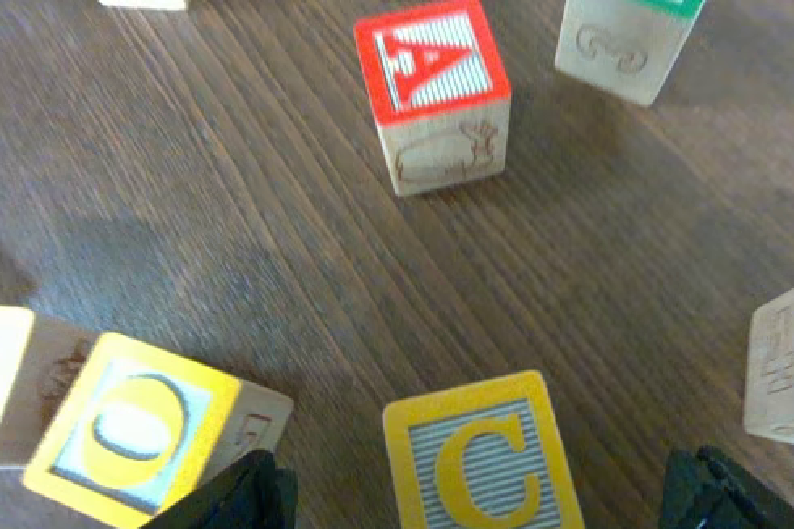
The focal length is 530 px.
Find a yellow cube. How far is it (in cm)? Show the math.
Pixel: (490, 515)
Endpoints: (396, 495), (564, 456)
Size in the image = sqrt((564 - 396)^2 + (495 - 456)^2) = 172 px
True size ≈ 2.9 cm
Depth = focal length * true size / size in the image = 530 * 2.9 / 172 = 8.9 cm
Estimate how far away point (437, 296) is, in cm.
13.2
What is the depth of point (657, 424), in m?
0.120
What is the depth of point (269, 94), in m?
0.154
